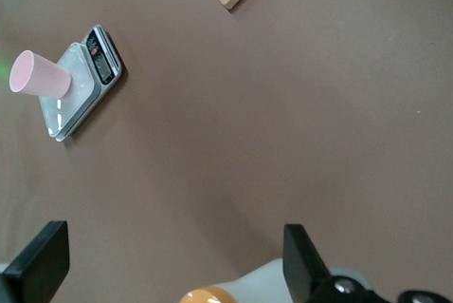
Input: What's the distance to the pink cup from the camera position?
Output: about 61.4 centimetres
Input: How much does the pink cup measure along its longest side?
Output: about 10.5 centimetres
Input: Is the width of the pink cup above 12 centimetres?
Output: no
